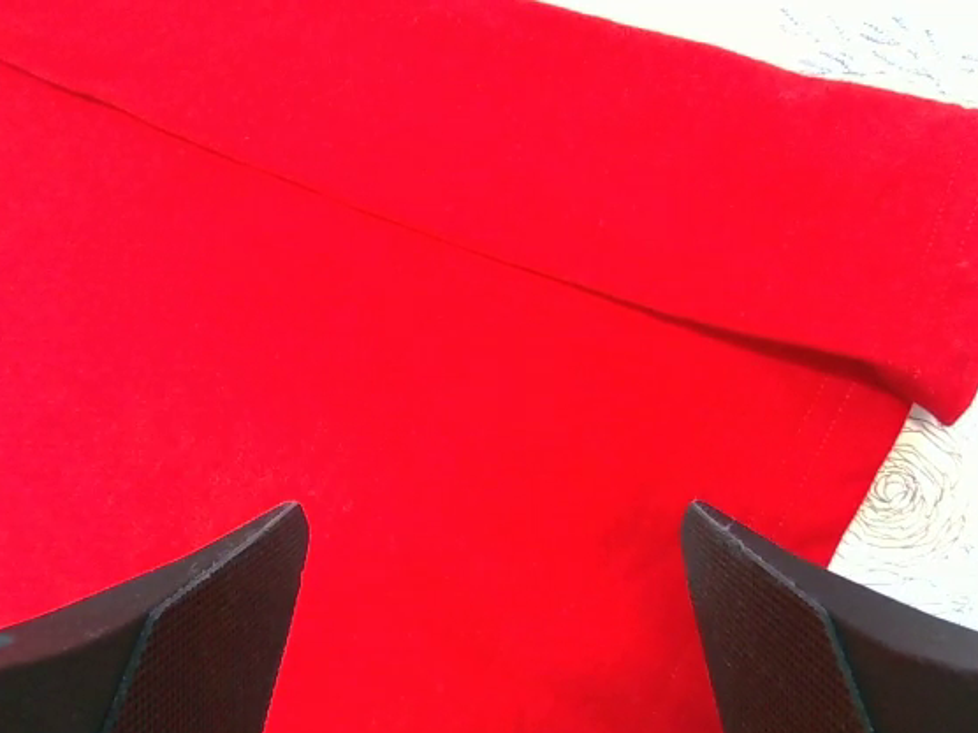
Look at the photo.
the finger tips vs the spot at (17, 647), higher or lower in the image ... higher
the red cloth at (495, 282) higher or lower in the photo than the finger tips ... higher
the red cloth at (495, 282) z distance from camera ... 21 cm
